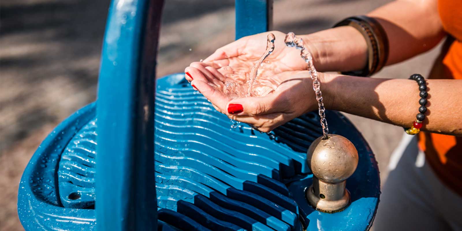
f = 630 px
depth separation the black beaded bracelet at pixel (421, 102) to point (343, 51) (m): 0.103
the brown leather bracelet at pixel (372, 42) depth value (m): 0.745
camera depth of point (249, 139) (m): 0.698
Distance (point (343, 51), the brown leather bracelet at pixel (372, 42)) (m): 0.036
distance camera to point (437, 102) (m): 0.643
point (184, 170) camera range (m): 0.662
